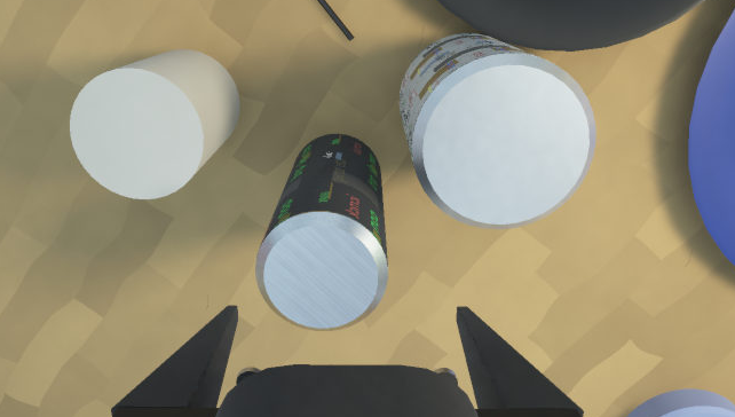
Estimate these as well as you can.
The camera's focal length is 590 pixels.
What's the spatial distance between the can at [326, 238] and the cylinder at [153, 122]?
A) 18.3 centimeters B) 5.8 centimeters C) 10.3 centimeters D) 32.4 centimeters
C
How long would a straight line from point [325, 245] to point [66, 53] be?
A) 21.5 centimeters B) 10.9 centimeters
A
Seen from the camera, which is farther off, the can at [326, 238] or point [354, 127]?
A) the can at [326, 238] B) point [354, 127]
B
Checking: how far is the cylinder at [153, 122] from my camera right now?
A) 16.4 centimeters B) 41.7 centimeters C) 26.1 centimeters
C
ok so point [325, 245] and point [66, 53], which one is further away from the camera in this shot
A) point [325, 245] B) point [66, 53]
B
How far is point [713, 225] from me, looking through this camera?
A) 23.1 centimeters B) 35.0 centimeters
B
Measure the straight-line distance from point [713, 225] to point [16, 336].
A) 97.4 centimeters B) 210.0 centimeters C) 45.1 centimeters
C
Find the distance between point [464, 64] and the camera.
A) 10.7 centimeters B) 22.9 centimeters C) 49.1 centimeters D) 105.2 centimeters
B
